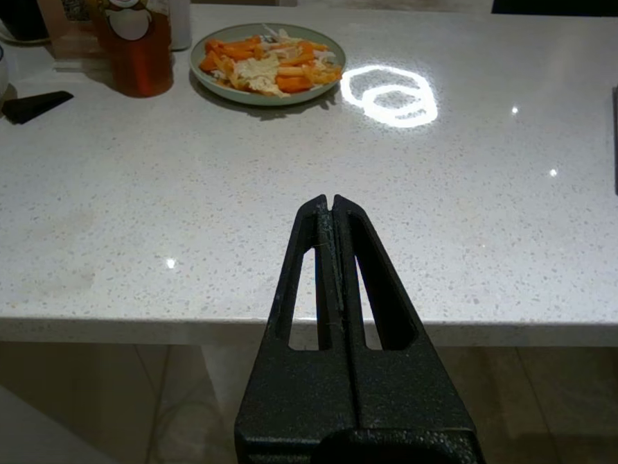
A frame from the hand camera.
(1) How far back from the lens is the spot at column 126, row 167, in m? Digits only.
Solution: 0.444
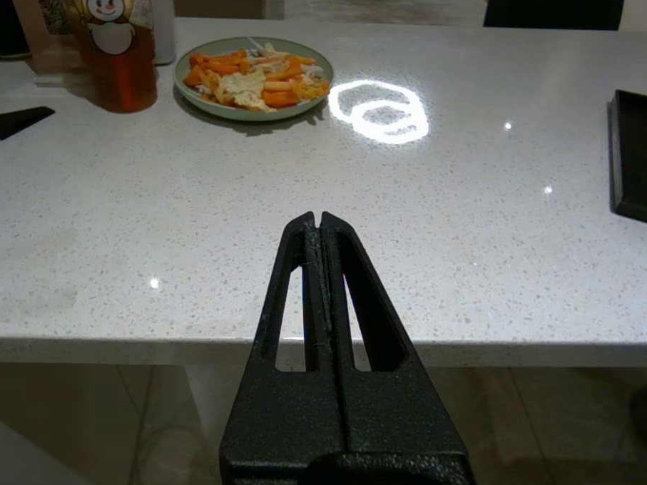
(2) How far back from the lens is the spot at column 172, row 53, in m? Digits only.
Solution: 0.621
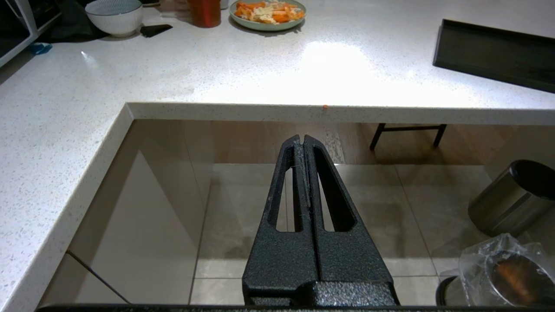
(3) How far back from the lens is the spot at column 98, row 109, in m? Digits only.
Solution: 0.457
